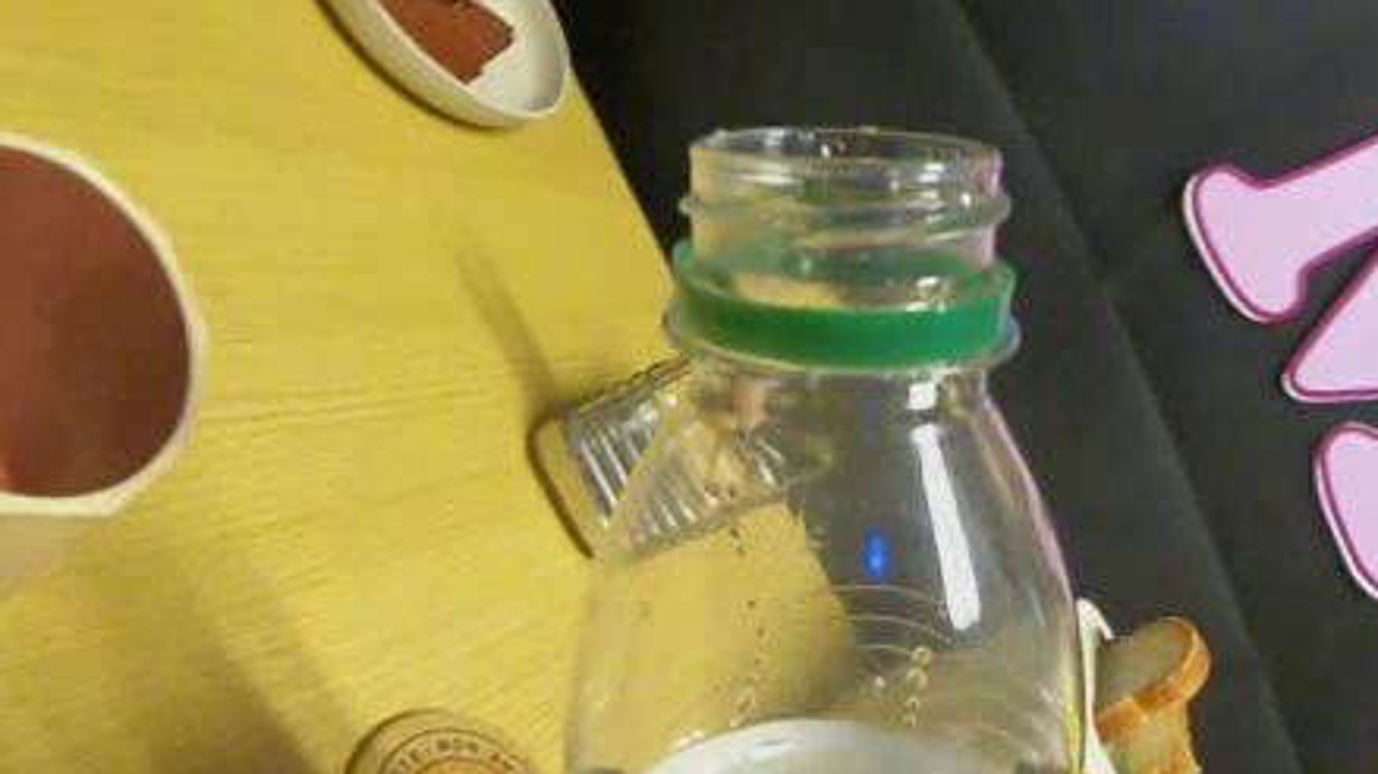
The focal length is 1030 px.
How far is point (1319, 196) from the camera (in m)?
0.616
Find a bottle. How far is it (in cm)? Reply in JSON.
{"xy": [825, 696], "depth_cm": 9.0}
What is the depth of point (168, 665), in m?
0.240
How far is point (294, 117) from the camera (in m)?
0.421
